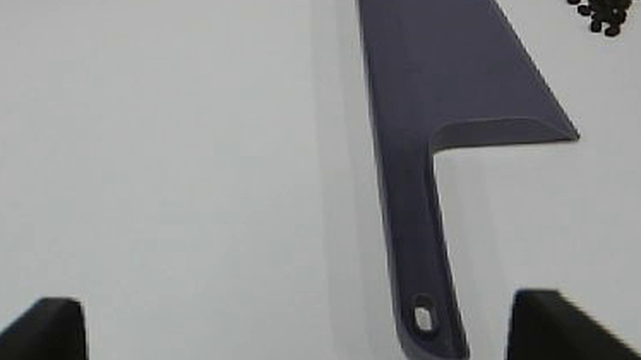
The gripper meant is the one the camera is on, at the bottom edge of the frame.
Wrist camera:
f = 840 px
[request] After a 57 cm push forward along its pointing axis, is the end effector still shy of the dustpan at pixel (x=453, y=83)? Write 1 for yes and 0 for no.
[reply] 0
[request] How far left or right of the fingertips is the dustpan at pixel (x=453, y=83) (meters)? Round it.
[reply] 0.09 m right.
